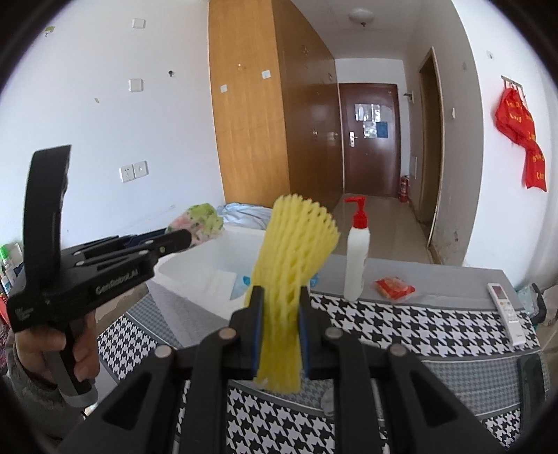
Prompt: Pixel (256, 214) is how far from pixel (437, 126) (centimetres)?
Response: About 234.5 centimetres.

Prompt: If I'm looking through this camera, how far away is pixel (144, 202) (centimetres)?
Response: 105.3 centimetres or so.

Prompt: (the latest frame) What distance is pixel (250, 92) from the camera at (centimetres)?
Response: Pixel (250, 92) sits about 123.6 centimetres away.

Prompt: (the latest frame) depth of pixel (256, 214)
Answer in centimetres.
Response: Close to 150.4 centimetres.

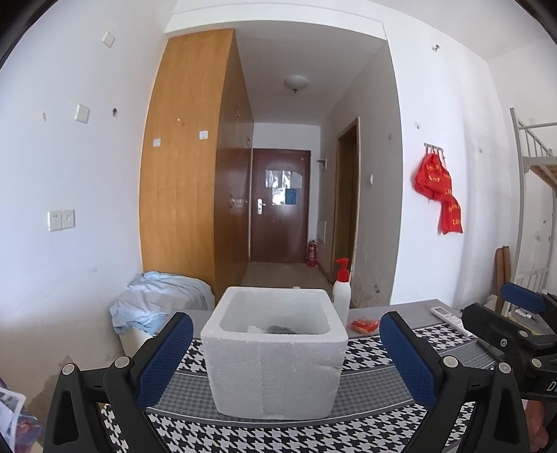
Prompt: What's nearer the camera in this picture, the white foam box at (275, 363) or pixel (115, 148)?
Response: The nearer one is the white foam box at (275, 363).

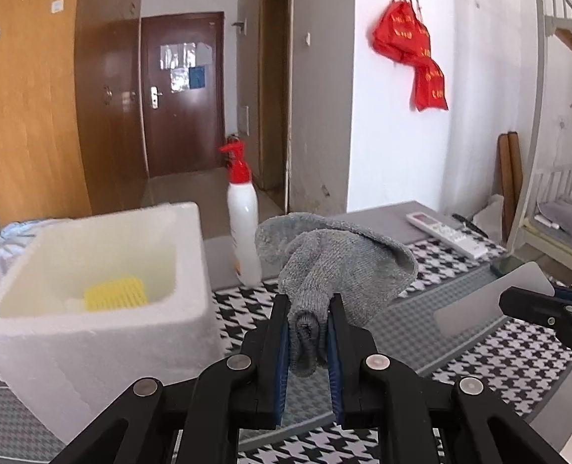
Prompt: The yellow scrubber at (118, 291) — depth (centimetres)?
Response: About 24.7 centimetres.

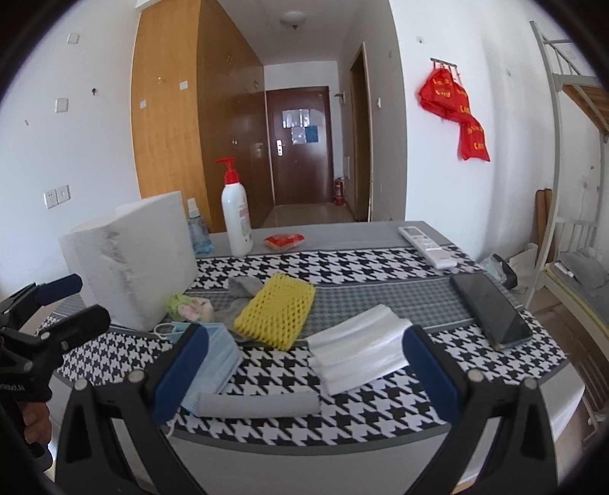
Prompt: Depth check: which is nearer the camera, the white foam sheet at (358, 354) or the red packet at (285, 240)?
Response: the white foam sheet

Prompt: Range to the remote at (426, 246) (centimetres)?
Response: The remote at (426, 246) sits about 40.9 centimetres away.

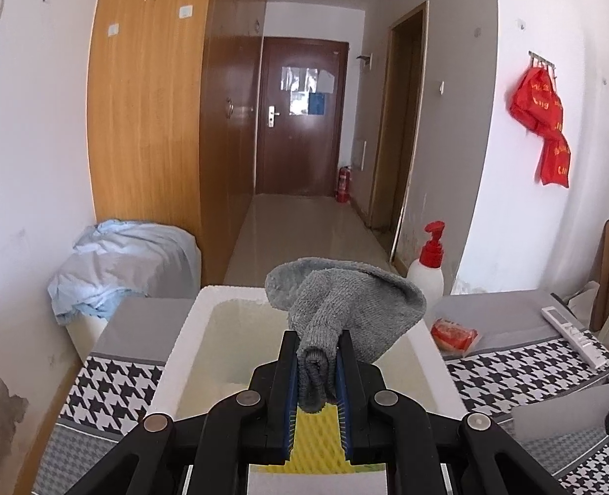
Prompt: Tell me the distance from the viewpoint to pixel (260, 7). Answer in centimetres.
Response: Maybe 242.3 centimetres.

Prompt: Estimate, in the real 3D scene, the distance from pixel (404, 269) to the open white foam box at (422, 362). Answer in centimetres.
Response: About 202.9 centimetres.

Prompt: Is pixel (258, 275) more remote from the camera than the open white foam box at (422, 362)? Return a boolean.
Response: true

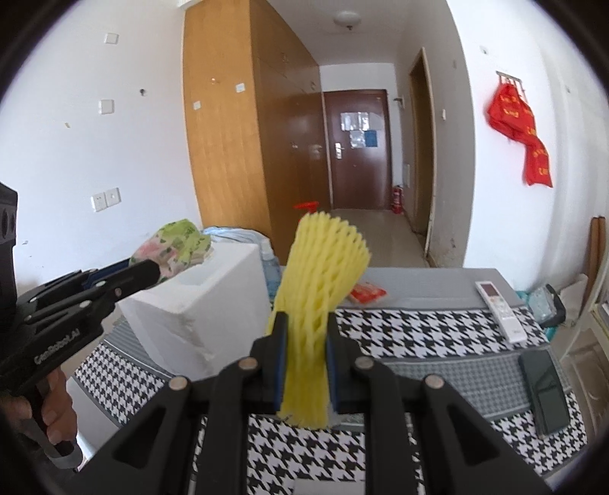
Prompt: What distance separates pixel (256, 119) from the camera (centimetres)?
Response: I'd say 123.9 centimetres.

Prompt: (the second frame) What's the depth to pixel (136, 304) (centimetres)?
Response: I'd say 105.6 centimetres.

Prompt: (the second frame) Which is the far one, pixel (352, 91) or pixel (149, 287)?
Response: The more distant is pixel (352, 91).

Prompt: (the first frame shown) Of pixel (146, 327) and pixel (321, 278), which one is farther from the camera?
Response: Pixel (321, 278) is farther.

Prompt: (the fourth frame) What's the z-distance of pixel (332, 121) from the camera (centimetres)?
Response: Its depth is about 333.0 centimetres.

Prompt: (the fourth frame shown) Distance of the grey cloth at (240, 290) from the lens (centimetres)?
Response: Depth: 33.3 centimetres.

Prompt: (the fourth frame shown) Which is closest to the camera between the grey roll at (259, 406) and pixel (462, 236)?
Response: The closer one is the grey roll at (259, 406).

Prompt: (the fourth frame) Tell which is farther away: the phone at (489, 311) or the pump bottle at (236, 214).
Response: The farther one is the pump bottle.

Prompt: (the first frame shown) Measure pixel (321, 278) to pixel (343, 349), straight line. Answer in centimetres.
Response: It comes to 41.5 centimetres.

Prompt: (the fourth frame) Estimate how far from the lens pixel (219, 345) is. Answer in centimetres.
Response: That's 20.7 centimetres.

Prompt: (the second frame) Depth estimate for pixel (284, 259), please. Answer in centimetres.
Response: Maybe 408.7 centimetres.

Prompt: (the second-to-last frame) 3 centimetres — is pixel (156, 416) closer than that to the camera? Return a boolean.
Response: false

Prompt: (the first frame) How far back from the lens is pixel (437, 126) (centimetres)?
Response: Roughly 175.3 centimetres from the viewpoint.

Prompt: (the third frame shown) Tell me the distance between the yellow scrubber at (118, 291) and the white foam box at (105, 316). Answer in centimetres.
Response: 11.5 centimetres or so.

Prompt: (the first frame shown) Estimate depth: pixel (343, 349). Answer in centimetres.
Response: The depth is 6.6 centimetres.

